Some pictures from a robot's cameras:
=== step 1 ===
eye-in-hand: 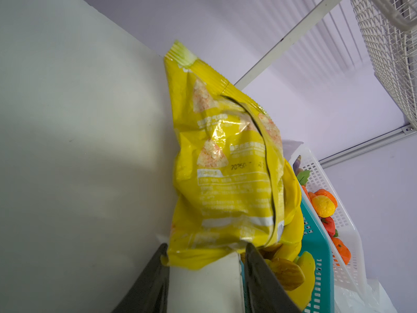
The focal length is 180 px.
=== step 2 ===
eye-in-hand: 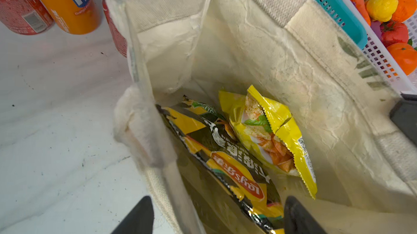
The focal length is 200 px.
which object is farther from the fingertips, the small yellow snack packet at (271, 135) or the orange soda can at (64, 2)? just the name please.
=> orange soda can
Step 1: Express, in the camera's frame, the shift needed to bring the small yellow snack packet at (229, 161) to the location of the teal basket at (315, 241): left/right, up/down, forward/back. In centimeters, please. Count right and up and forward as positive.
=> [23.1, -18.3, 29.6]
